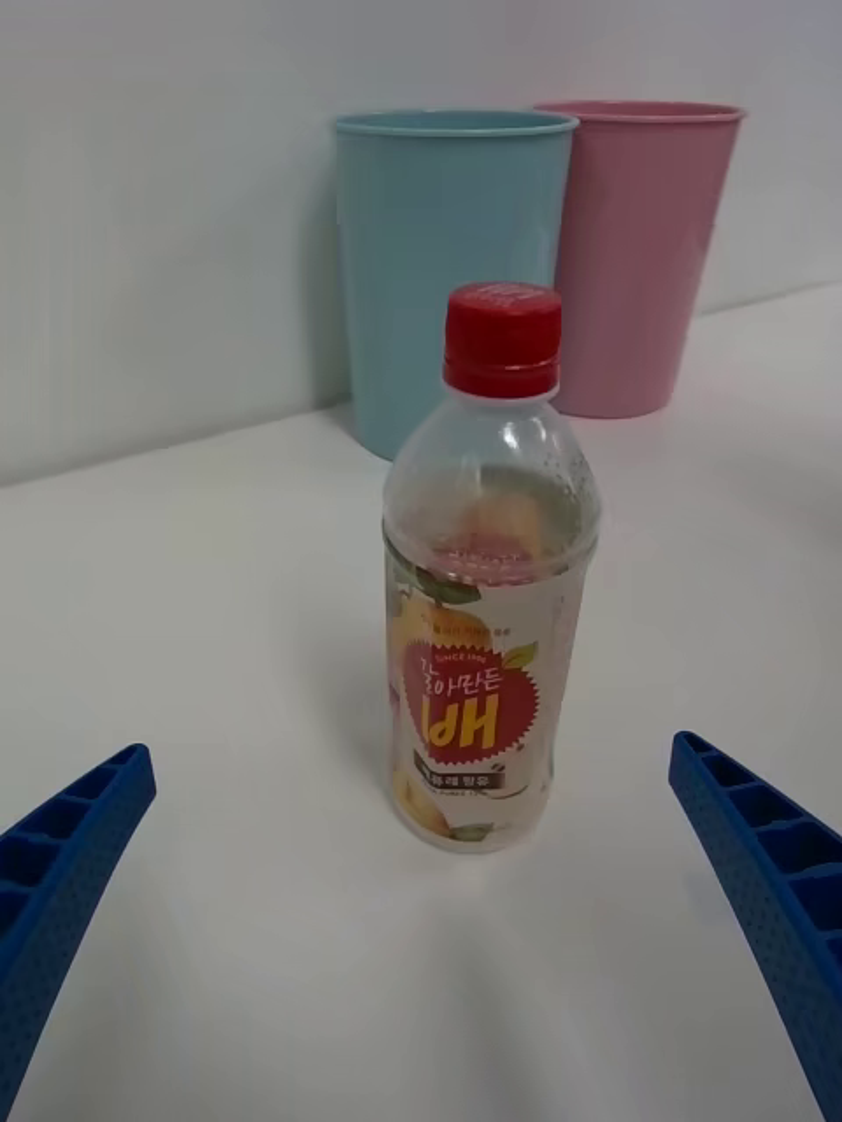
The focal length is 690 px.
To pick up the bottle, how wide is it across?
Somewhere near 6.1 centimeters.
